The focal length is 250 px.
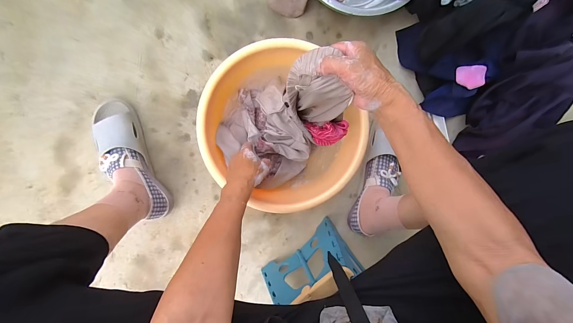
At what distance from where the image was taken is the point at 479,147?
59.9 cm

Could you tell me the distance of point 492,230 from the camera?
25.5 cm

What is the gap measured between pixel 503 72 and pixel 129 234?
3.201 feet

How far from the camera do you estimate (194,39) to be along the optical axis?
641mm

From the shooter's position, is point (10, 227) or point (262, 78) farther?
point (262, 78)

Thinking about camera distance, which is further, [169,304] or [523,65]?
[523,65]

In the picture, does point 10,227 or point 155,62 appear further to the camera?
point 155,62

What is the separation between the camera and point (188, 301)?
25.9 centimetres

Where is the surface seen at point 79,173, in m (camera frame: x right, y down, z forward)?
(-0.530, 0.032, 0.641)

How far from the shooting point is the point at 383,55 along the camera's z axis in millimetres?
676

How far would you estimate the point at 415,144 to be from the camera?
31.0 cm

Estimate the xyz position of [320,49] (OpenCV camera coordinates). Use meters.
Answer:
(0.050, -0.165, 0.370)

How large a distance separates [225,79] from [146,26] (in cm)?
28.8

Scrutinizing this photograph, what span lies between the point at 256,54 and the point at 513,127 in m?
0.608

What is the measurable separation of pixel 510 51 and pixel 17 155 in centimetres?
116.2

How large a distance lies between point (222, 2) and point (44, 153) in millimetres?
584

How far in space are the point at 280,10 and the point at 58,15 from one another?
1.804ft

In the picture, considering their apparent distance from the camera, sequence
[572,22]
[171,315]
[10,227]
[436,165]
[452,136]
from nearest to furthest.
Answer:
[171,315] < [436,165] < [10,227] < [572,22] < [452,136]

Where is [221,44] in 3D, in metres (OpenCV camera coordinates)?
(-0.167, -0.303, 0.647)

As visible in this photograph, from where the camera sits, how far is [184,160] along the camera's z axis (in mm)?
655

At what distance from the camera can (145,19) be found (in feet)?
2.050

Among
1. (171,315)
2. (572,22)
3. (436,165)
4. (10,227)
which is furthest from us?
(572,22)
